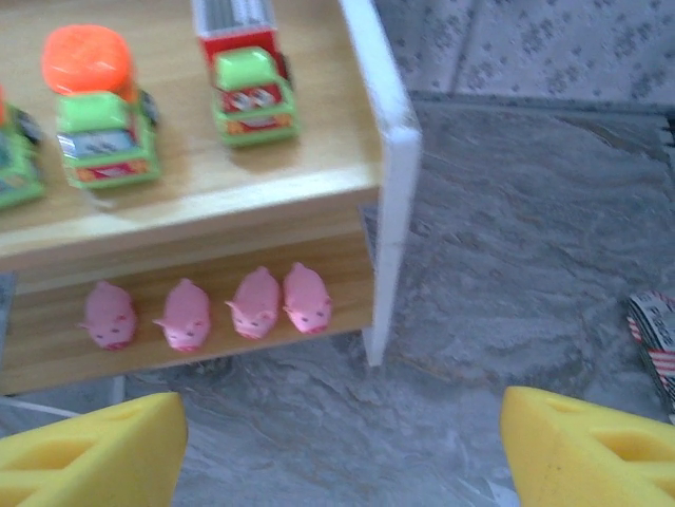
Operator: The surface at 517,219 or the plastic toys located at 256,303: which one is nearer the camera?
Robot: The plastic toys located at 256,303, I think.
Operator: The surface at 603,280 or the surface at 184,108: which one is nearer the camera?
Robot: The surface at 184,108, I think.
Operator: The surface at 289,350 or the surface at 186,297: which one is nearer the camera?
Robot: The surface at 186,297, I think.
Operator: The surface at 283,139 or the surface at 553,336: which one is nearer the camera?
Robot: The surface at 283,139, I think.
Operator: How far apart are the plastic toys located at 256,303 and the surface at 517,219 in real space, point to point? No need to be exact.
Robot: That's roughly 376 mm.
